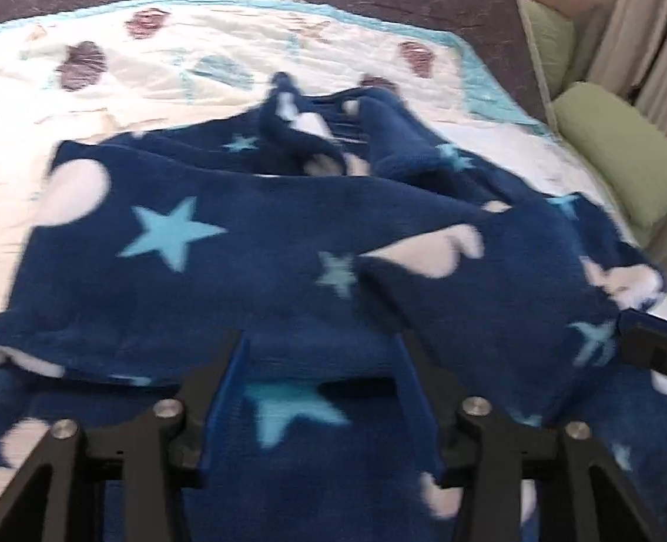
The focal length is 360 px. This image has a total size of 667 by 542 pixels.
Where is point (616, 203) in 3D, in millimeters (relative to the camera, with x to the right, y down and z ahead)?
(759, -166, 735)

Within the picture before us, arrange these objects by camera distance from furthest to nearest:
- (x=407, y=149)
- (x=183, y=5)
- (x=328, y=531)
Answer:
(x=183, y=5)
(x=407, y=149)
(x=328, y=531)

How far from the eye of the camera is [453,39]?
2.298 feet

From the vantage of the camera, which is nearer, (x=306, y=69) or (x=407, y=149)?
(x=407, y=149)

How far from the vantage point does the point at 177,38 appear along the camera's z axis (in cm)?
48.7

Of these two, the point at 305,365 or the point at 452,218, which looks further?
the point at 452,218

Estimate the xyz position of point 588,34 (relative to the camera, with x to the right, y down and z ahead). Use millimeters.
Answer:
(1026, -906, 926)

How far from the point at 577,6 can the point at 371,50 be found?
100.2 cm

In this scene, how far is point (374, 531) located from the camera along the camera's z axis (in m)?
0.116

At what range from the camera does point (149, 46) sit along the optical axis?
1.534 ft

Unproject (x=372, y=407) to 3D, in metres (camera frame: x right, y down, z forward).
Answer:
(0.018, 0.061, 0.152)

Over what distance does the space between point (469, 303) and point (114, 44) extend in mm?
655

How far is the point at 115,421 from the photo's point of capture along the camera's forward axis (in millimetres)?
119

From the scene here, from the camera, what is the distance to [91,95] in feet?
1.392

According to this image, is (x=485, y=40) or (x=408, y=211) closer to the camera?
(x=408, y=211)

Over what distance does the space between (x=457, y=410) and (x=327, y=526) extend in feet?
0.268

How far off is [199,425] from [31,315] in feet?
0.435

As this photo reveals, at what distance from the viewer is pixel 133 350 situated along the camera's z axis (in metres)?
0.143

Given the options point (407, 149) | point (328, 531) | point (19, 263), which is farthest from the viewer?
point (407, 149)

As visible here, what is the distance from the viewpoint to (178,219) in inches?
7.41

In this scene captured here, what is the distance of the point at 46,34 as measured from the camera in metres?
0.418

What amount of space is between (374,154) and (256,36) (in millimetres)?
441

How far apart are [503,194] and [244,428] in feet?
0.943
